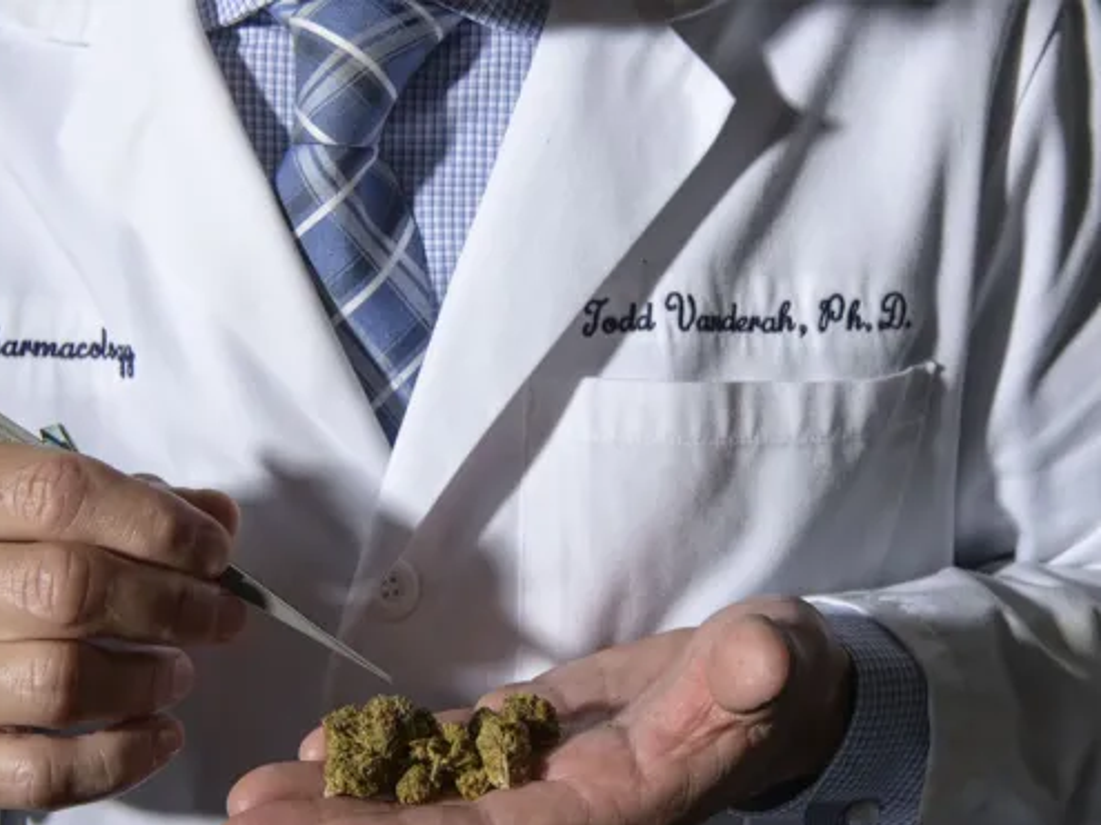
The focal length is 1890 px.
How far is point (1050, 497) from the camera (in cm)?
61.7
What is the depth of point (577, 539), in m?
0.574
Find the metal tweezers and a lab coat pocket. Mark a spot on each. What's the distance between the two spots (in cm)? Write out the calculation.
Metal tweezers: at (227, 581), depth ~ 51.8 cm
Lab coat pocket: at (710, 499), depth ~ 58.1 cm
Gap in the image plane ~ 14.2 cm
Depth gap = 58.1 - 51.8 = 6.3 cm
Distance = sqrt(gap in the image plane**2 + depth gap**2) = sqrt(14.2**2 + 6.3**2) = 15.5 cm
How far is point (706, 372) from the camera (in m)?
0.584
